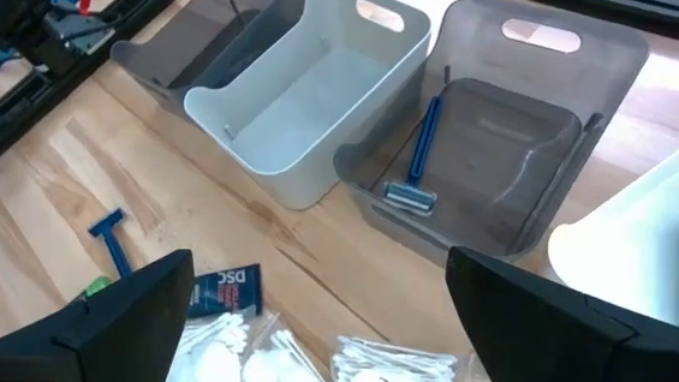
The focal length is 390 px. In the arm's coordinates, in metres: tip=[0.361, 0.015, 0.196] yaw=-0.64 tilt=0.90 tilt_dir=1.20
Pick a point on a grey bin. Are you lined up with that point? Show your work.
Grey bin: pixel (535, 169)
Going straight down, the gripper lands at: (397, 356)
Gap right in the picture ≈ 0.125 m
Gap up in the picture ≈ 0.138 m
Picture right, in the arm's axes = (cos(yaw), sin(yaw)) = (cos(-0.64), sin(-0.64)) = (0.802, -0.597)
Picture up, in the arm's axes = (-sin(yaw), cos(yaw)) = (0.597, 0.802)
Move = gap right × picture right + gap up × picture up = 0.125 × (0.802, -0.597) + 0.138 × (0.597, 0.802) = (0.183, 0.036) m
Target = tip + move = (0.361, 0.015) + (0.183, 0.036) = (0.544, 0.051) m
Length of the move = √(0.183² + 0.036²) = 0.187 m
Lined up (within 0.02 m)? 0.187 ≥ 0.02, so no
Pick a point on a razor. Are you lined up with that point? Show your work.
Razor: pixel (421, 151)
Going straight down, the gripper lands at: (397, 356)
Gap right in the picture ≈ 0.040 m
Gap up in the picture ≈ 0.166 m
Picture right, in the arm's axes = (cos(yaw), sin(yaw)) = (cos(-0.64), sin(-0.64)) = (0.802, -0.597)
Picture up, in the arm's axes = (-sin(yaw), cos(yaw)) = (0.597, 0.802)
Move = gap right × picture right + gap up × picture up = 0.040 × (0.802, -0.597) + 0.166 × (0.597, 0.802) = (0.131, 0.109) m
Target = tip + move = (0.361, 0.015) + (0.131, 0.109) = (0.492, 0.124) m
Length of the move = √(0.131² + 0.109²) = 0.170 m
Lined up (within 0.02 m)? 0.170 ≥ 0.02, so no
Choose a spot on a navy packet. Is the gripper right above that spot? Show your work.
Navy packet: pixel (225, 293)
Going straight down, the gripper lands at: (397, 356)
Gap right in the picture ≈ -0.135 m
Gap up in the picture ≈ 0.054 m
Picture right, in the arm's axes = (cos(yaw), sin(yaw)) = (cos(-0.64), sin(-0.64)) = (0.802, -0.597)
Picture up, in the arm's axes = (-sin(yaw), cos(yaw)) = (0.597, 0.802)
Move = gap right × picture right + gap up × picture up = -0.135 × (0.802, -0.597) + 0.054 × (0.597, 0.802) = (-0.076, 0.124) m
Target = tip + move = (0.361, 0.015) + (-0.076, 0.124) = (0.285, 0.139) m
Length of the move = √((-0.076)² + 0.124²) = 0.145 m
Lined up (within 0.02 m)? 0.145 ≥ 0.02, so no
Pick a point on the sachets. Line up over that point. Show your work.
Sachets: pixel (234, 374)
Going straight down, the gripper lands at: (397, 356)
Gap right in the picture ≈ -0.116 m
Gap up in the picture ≈ -0.010 m
Picture right, in the arm's axes = (cos(yaw), sin(yaw)) = (cos(-0.64), sin(-0.64)) = (0.802, -0.597)
Picture up, in the arm's axes = (-sin(yaw), cos(yaw)) = (0.597, 0.802)
Move = gap right × picture right + gap up × picture up = -0.116 × (0.802, -0.597) + (-0.010) × (0.597, 0.802) = (-0.099, 0.061) m
Target = tip + move = (0.361, 0.015) + (-0.099, 0.061) = (0.262, 0.076) m
Length of the move = √((-0.099)² + 0.061²) = 0.116 m
Lined up before moving (within 0.02 m)? 0.116 ≥ 0.02, so no
